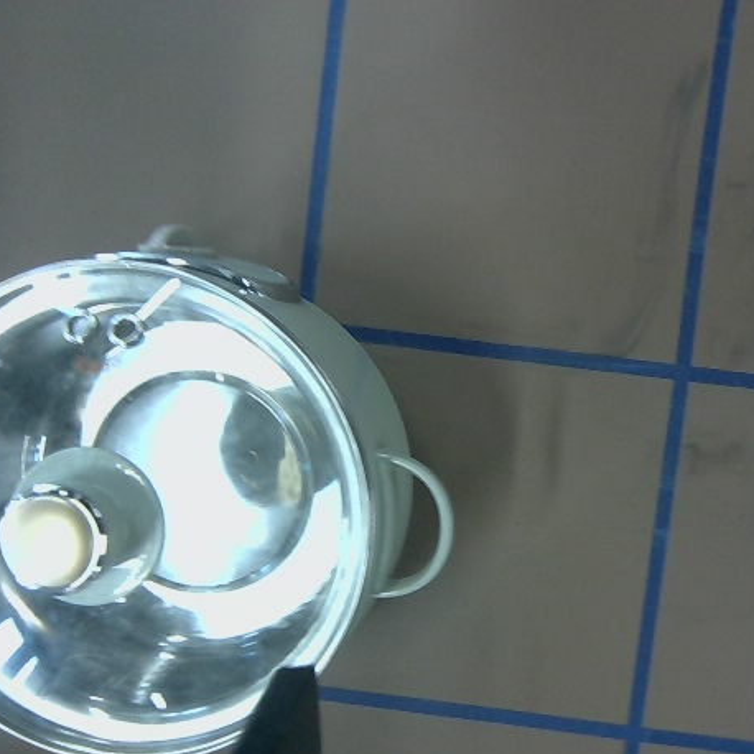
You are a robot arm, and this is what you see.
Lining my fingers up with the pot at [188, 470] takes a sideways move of 7.3 in to the left.
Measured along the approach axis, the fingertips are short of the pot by 11.1 in.
